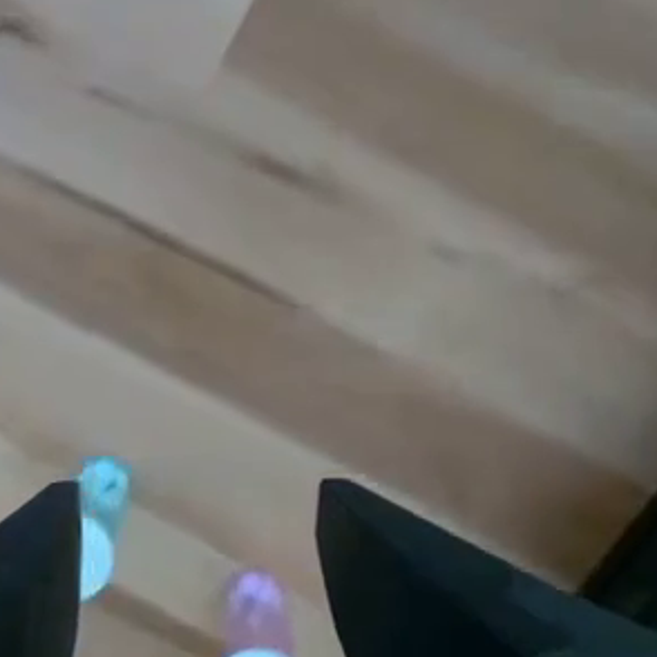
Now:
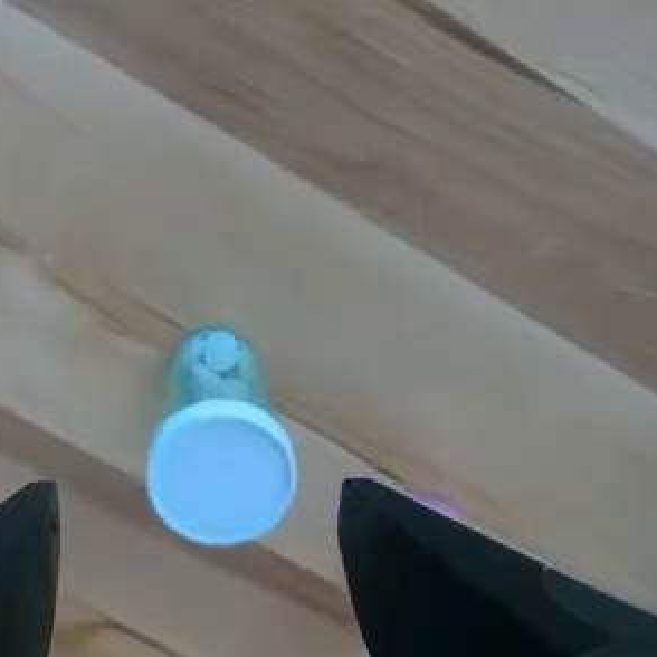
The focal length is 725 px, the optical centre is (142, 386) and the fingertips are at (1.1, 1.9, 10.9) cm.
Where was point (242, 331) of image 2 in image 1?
[122, 459]
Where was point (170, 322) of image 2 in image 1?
[74, 454]
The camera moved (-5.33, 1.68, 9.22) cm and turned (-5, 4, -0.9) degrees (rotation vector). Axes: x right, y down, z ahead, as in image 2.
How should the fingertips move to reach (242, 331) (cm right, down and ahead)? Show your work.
In image 1: (122, 459)
Lens distortion: small
Without the rotation = (122, 459) rotated by (5, -4, 0.9) degrees = (71, 395)
Parallax in x = 71 - 242 = -171 px
Pixels from centre = 71 - 142 = -71 px
Depth = (focal length * move right - pixels from centre * move ahead) / parallax = (725 * (-5.33) - (-71) * 9.22) / (-171) = (-3864.25 - (-654.62)) / (-171) = -3209.63 / (-171) = 18.8 cm
Right of the camera = (x - centre x) * depth / focal length = (242 - 142) * 18.8 / 725 = 2.6 cm
Down from the camera = (y - centre y) * depth / focal length = (331 - 386) * 18.8 / 725 = -1.4 cm
Offset = (right, down, depth) - fingertips = (2.6, -1.4, 18.8) - (1.1, 1.9, 10.9) = (1.5, -3.3, 7.9) cm
Would closing now pinch that exact spot? no
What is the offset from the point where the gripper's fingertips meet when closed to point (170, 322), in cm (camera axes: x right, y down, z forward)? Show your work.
In image 1: (74, 454)
Lens distortion: small
Without the rotation = (74, 454) rotated by (5, -4, 0.9) degrees = (22, 389)
Parallax in x = 22 - 170 = -148 px
Pixels from centre = 22 - 142 = -120 px
Depth = (focal length * move right - pixels from centre * move ahead) / parallax = (725 * (-5.33) - (-120) * 9.22) / (-148) = (-3864.25 - (-1106.4)) / (-148) = -2757.85 / (-148) = 18.6 cm
Right of the camera = (x - centre x) * depth / focal length = (170 - 142) * 18.6 / 725 = 0.7 cm
Down from the camera = (y - centre y) * depth / focal length = (322 - 386) * 18.6 / 725 = -1.6 cm
Offset = (right, down, depth) - fingertips = (0.7, -1.6, 18.6) - (1.1, 1.9, 10.9) = (-0.4, -3.5, 7.7) cm
Would closing now pinch that exact spot? no
